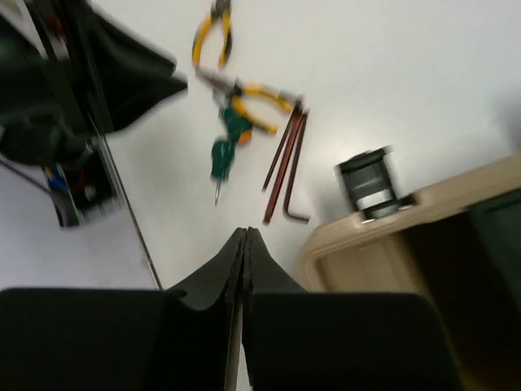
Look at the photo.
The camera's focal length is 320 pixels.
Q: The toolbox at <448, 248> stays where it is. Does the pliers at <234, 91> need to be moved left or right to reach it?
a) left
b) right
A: b
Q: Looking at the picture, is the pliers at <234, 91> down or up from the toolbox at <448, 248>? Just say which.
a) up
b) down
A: a
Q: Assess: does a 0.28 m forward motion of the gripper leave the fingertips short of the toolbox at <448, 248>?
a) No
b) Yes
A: a
